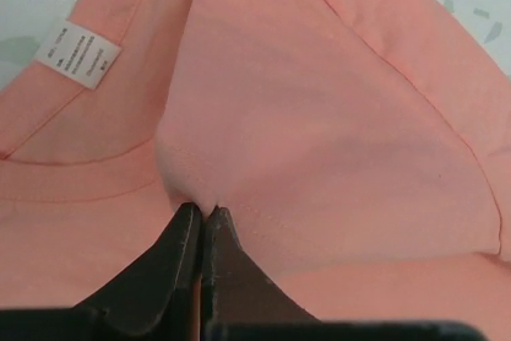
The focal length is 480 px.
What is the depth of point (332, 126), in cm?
24.2
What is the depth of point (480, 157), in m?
0.263
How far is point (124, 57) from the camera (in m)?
0.243
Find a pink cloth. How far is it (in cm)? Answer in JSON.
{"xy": [390, 179], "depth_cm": 24.9}
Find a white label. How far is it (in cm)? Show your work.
Pixel: (77, 53)
Opposite edges: (48, 37), (107, 69)
Size in pixels = sqrt((107 - 48)^2 + (69 - 37)^2) = 67 px
True size ≈ 3.3 cm
Depth = focal length * true size / size in pixels = 480 * 3.3 / 67 = 23.6 cm
